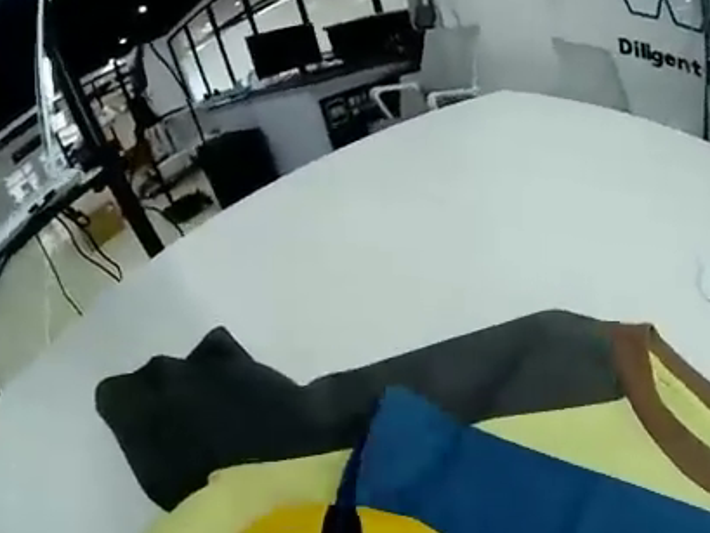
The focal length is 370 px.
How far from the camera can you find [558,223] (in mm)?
255

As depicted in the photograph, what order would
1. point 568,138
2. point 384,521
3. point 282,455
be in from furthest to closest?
1. point 568,138
2. point 282,455
3. point 384,521

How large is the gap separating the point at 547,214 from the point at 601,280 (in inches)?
3.46

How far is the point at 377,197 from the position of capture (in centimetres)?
34.3

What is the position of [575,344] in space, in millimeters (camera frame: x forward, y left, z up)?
(154, -109, -33)

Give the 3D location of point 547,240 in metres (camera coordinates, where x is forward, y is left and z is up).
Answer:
(0.238, -0.137, 0.024)

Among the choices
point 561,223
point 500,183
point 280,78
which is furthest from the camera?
point 280,78

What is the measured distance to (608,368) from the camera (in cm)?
13.8

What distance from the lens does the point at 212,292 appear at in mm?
269

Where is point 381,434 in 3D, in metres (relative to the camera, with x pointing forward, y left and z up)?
(0.130, -0.011, -0.064)

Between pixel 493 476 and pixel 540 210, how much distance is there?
227 mm

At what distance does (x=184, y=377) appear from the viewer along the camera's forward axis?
0.168 meters

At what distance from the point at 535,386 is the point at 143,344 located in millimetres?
258

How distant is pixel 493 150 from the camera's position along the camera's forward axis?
0.404m

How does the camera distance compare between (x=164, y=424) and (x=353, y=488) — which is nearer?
(x=353, y=488)

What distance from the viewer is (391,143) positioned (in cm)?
48.7

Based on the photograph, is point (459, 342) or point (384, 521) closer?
point (384, 521)

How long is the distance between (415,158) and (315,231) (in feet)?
0.579

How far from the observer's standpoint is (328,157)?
486 millimetres

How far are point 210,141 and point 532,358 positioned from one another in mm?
2583

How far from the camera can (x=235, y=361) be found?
172mm

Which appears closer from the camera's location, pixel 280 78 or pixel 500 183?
pixel 500 183

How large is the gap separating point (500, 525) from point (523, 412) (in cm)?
5.1
